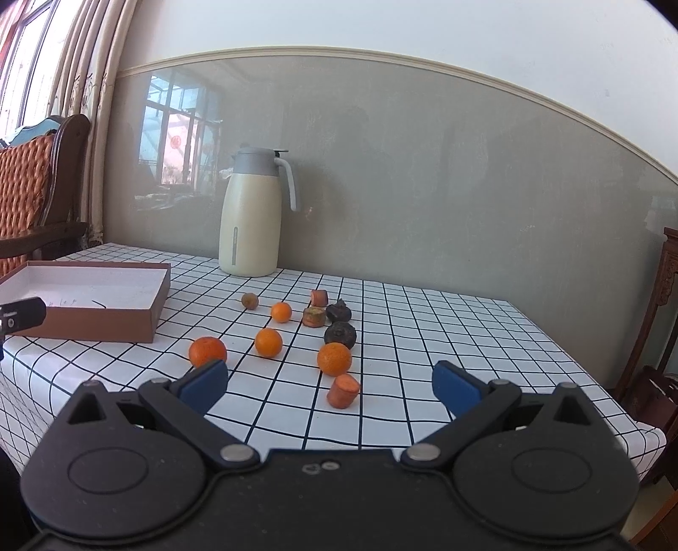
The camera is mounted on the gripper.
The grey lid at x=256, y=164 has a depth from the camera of 596 mm.
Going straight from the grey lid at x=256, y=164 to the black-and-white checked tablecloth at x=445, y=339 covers 489 mm.
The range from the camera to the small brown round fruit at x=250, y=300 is 494 mm.
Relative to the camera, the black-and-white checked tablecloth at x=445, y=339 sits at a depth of 481 mm.
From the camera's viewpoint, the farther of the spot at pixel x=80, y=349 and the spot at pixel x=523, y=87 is the spot at pixel x=523, y=87.
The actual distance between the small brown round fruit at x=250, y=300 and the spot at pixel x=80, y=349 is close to 276 mm.
